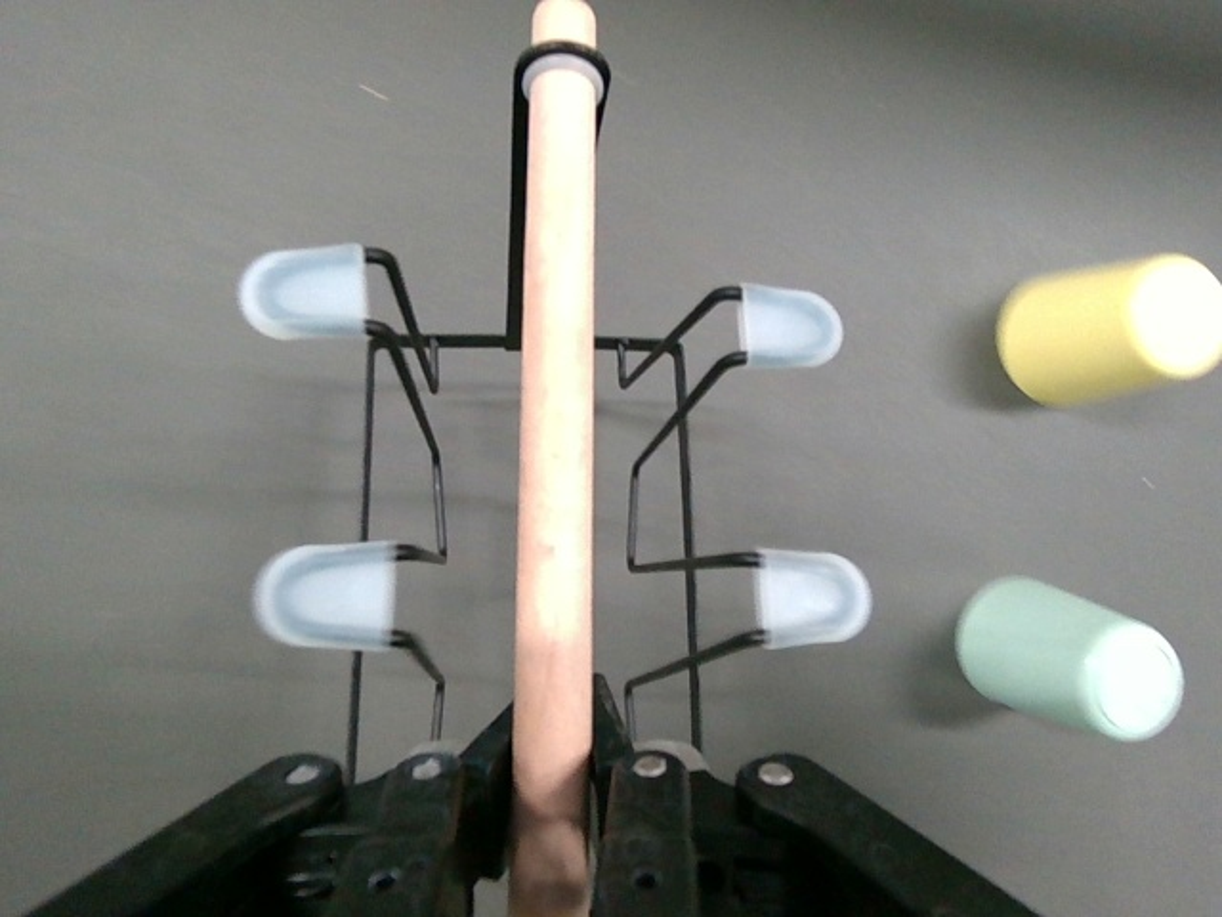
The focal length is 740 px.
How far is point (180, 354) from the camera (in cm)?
36.0
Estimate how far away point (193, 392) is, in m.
0.362
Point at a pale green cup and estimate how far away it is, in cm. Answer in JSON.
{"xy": [1051, 654], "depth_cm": 34.0}
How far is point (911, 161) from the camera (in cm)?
42.1
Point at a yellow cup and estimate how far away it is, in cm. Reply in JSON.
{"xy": [1114, 329], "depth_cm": 36.1}
